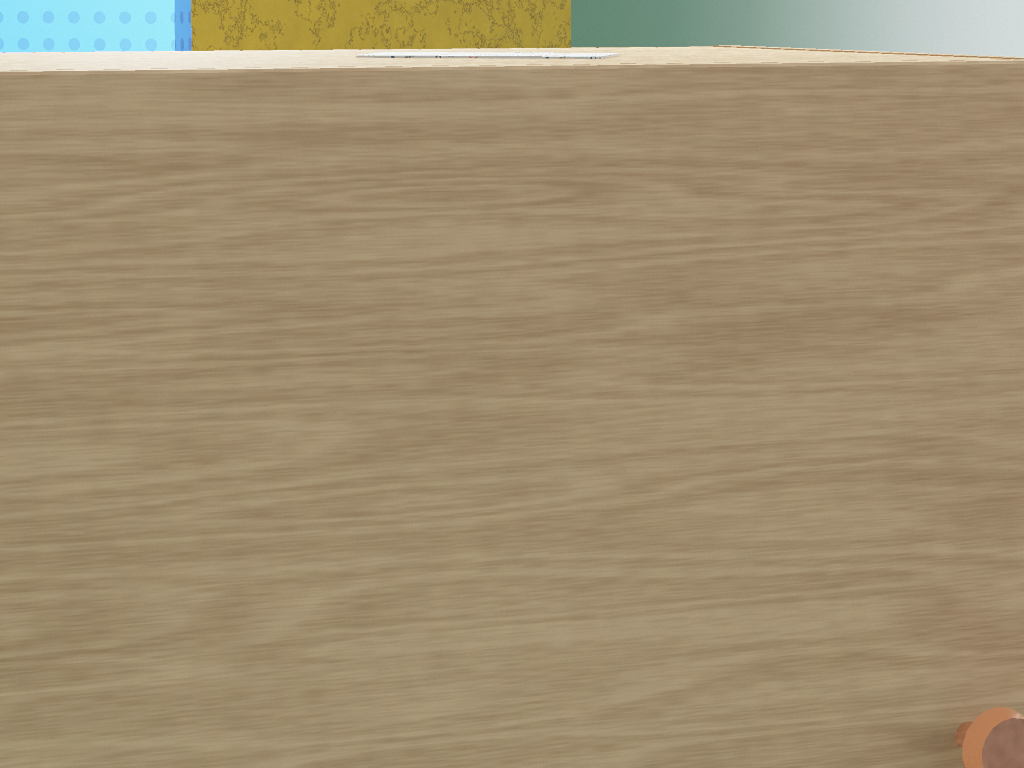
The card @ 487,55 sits 114.6 cm from the camera.
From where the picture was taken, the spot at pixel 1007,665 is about 114.0 cm away.
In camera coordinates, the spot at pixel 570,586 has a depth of 106.7 cm.
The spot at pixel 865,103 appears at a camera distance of 109.2 cm.
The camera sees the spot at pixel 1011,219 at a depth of 112.0 cm.
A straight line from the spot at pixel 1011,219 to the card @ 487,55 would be 18.9 cm long.
